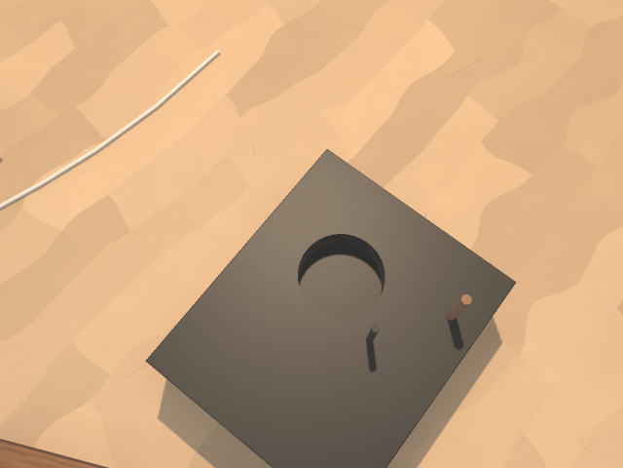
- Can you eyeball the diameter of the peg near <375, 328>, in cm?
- 0.4 cm.
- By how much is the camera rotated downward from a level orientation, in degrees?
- 71 deg.
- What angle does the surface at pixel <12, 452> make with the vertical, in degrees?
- 90 deg.
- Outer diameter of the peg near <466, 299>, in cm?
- 0.5 cm.
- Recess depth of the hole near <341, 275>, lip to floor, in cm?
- 1.9 cm.
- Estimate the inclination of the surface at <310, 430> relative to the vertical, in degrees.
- 90 deg.
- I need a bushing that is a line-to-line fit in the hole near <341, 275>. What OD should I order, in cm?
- 5.1 cm.
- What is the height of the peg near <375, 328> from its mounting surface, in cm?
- 3.5 cm.
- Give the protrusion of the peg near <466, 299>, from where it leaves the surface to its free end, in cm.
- 3.9 cm.
